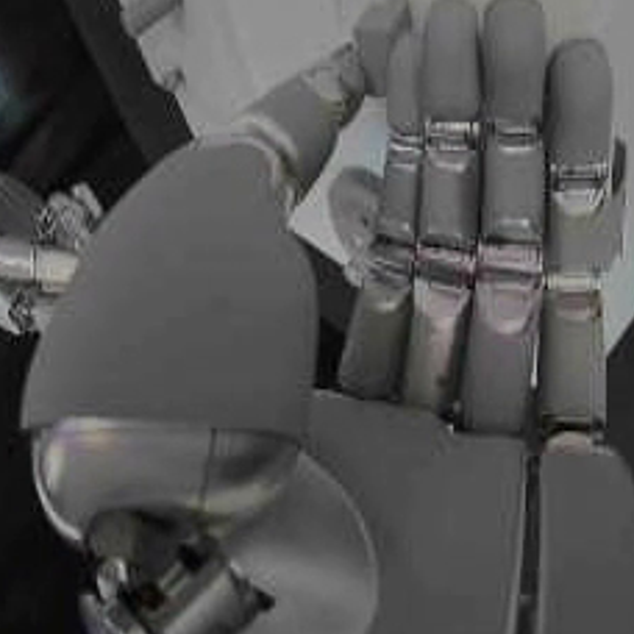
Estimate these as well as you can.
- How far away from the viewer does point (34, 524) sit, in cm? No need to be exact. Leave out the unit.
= 71
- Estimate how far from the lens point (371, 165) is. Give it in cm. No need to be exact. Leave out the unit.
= 19
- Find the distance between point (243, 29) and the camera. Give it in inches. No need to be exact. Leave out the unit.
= 7
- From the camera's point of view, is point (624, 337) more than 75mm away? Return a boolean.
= True
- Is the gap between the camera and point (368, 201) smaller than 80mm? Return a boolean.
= False
